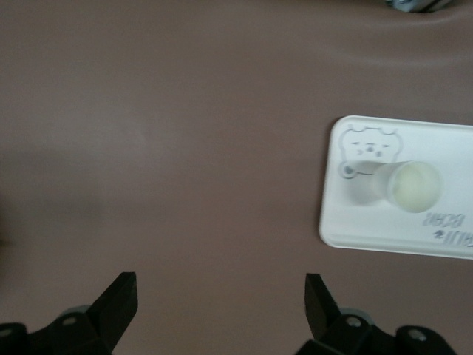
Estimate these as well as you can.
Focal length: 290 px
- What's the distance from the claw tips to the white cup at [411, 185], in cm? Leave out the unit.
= 40.8
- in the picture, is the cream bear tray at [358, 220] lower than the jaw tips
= no
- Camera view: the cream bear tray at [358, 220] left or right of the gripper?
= right
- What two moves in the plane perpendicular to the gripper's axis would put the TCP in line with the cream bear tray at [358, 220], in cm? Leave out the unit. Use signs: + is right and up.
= [21.4, -3.3]
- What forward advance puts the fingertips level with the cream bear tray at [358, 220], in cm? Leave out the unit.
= 32.1
